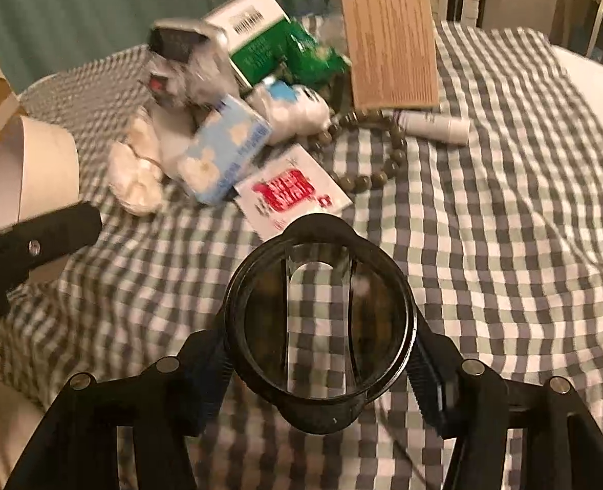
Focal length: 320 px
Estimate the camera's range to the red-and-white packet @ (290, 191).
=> 0.216 meters.
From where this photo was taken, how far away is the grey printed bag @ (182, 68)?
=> 0.206 meters.
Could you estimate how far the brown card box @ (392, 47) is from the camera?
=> 0.204 meters.
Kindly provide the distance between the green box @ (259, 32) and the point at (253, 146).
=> 0.120 meters.
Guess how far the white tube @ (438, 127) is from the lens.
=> 0.210 meters.
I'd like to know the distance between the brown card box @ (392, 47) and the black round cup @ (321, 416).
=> 0.245 meters.
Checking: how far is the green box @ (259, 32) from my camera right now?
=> 0.229 meters.
